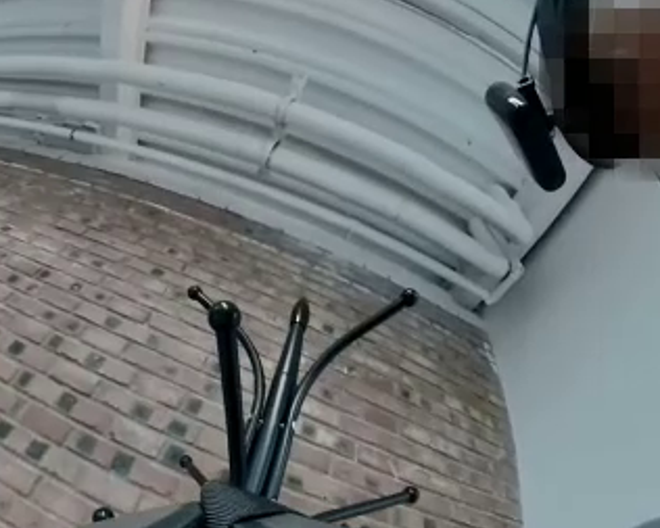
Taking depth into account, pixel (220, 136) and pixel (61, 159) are 797 millimeters apart.
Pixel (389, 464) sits 706 millimeters from the camera.
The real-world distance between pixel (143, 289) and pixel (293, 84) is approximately 860 millimeters.
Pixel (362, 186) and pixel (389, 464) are 873 millimeters apart.
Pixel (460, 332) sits 1373 millimeters from the camera.
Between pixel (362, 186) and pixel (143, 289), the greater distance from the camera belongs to pixel (362, 186).
